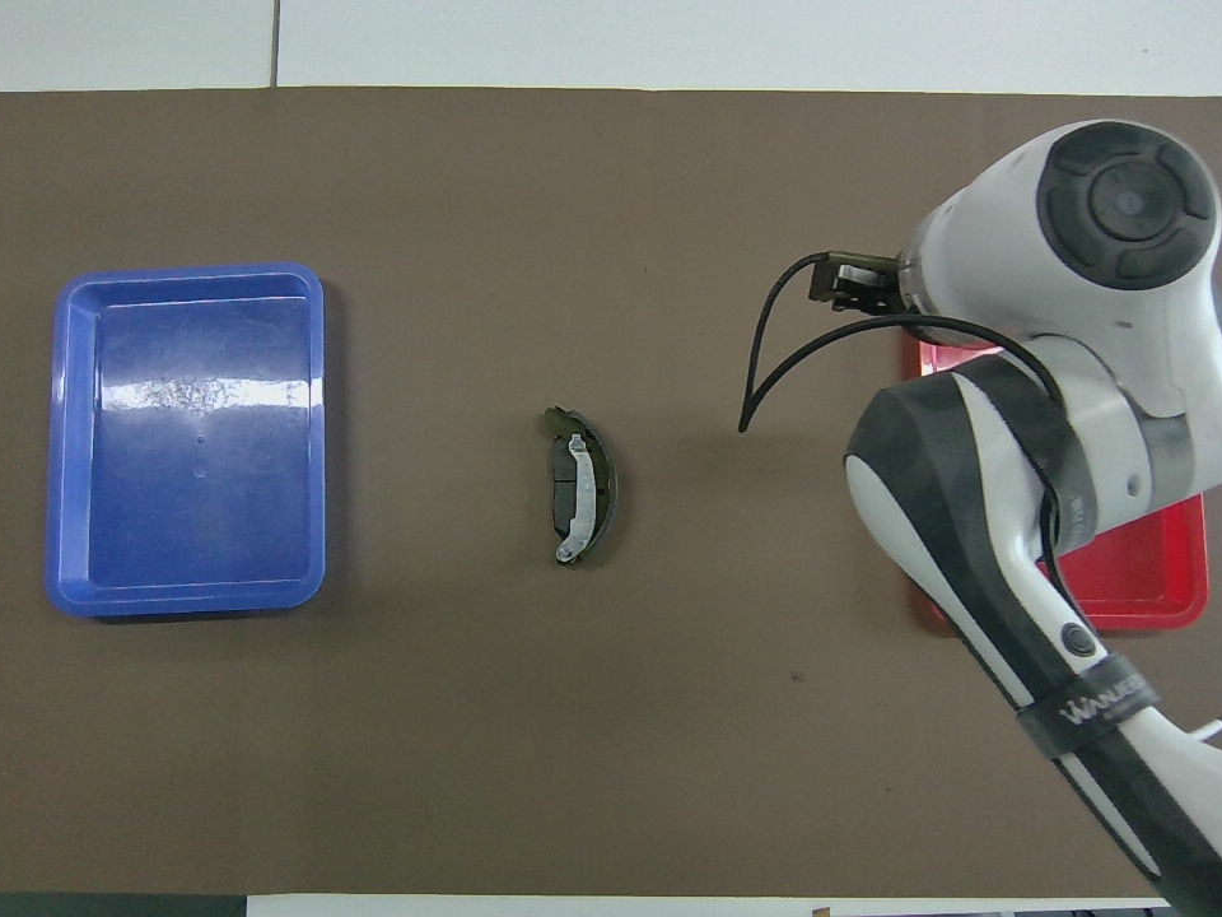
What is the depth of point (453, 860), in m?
0.813
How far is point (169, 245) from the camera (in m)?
0.885
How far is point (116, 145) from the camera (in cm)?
89.3
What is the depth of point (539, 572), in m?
0.845
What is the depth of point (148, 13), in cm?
91.9
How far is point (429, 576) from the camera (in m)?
0.845
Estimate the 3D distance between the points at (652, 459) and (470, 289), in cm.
25.1
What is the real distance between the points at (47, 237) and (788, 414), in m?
0.771
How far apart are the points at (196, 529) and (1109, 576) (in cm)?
88.5
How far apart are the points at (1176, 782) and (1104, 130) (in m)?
0.254
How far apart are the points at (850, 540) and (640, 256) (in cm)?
35.2
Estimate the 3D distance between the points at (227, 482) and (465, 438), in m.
0.234
